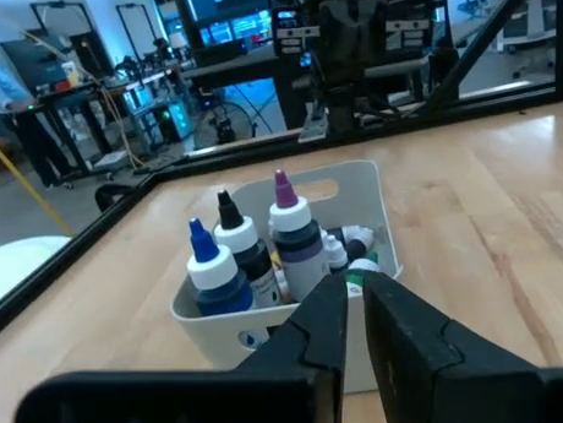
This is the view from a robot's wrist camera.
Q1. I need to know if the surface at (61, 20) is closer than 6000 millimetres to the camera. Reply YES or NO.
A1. YES

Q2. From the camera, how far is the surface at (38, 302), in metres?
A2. approximately 0.472 metres

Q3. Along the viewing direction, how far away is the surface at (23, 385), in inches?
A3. approximately 13.5 inches

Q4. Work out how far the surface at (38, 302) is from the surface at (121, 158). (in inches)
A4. approximately 163.5 inches

